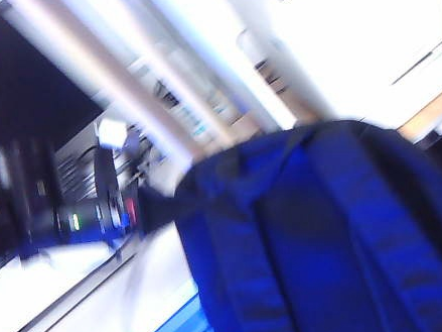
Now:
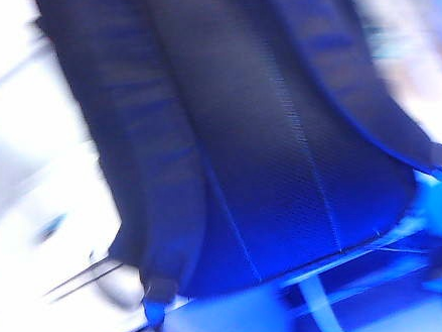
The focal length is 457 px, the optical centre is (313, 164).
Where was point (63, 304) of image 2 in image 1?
out of view
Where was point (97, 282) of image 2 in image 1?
out of view
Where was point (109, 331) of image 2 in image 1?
out of view
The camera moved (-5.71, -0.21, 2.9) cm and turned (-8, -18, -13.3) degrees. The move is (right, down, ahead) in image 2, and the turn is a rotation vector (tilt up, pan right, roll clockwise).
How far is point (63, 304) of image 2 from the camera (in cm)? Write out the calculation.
Same point in image 1: out of view, so can't triangulate
Depth ~ 93.0 cm
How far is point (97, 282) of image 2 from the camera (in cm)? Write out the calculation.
Same point in image 1: out of view, so can't triangulate
Depth ~ 92.0 cm
